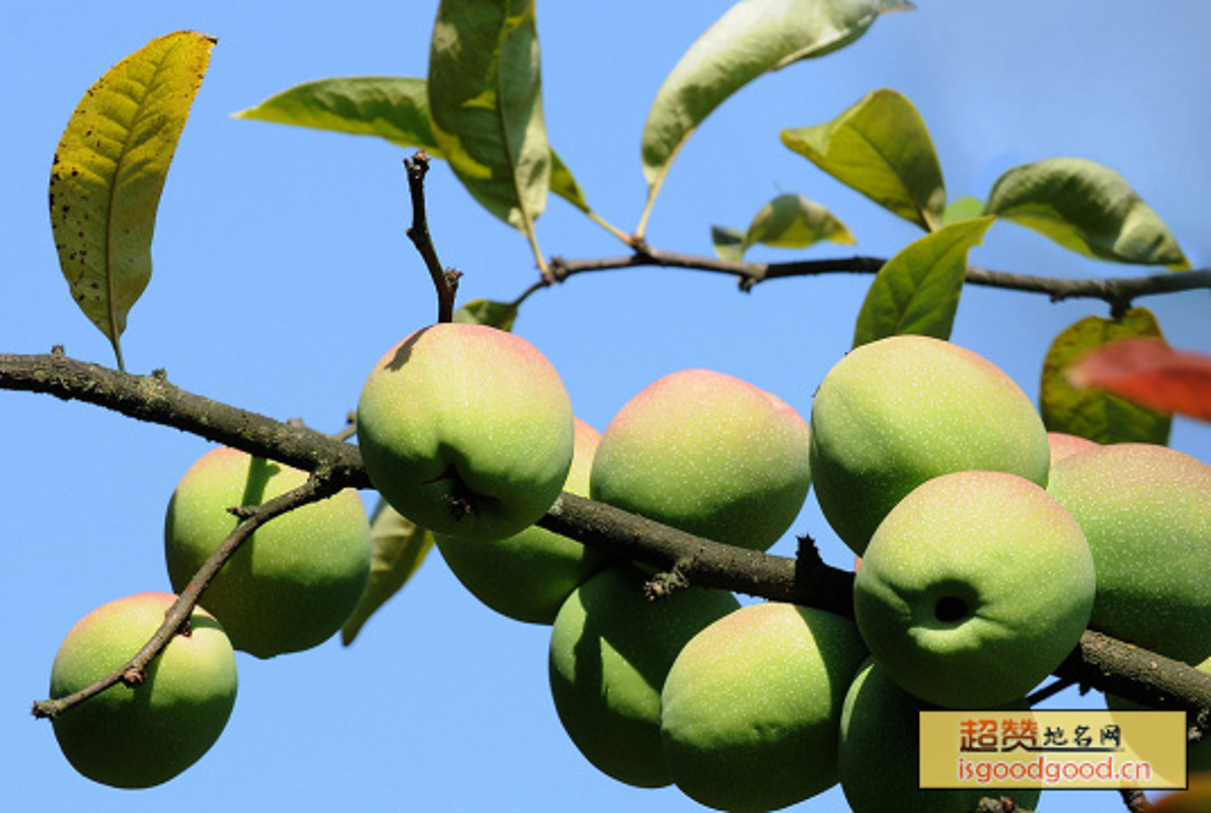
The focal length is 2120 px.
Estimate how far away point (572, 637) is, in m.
0.647
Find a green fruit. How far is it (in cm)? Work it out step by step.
Position in the image: (974, 590)
Opposite edges: (886, 669), (1063, 509)
Apparent size = sqrt((1063 - 886)^2 + (669 - 509)^2) = 239 px
True size ≈ 6.0 cm
Depth = focal length * true size / apparent size = 2120 * 6.0 / 239 = 53.2 cm
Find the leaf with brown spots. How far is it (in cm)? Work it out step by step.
Position in the image: (120, 175)
Opposite edges: (84, 315), (161, 37)
Apparent size = sqrt((161 - 84)^2 + (315 - 37)^2) = 288 px
True size ≈ 8.5 cm
Depth = focal length * true size / apparent size = 2120 * 8.5 / 288 = 62.6 cm
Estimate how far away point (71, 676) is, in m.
0.624
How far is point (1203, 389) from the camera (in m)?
0.339
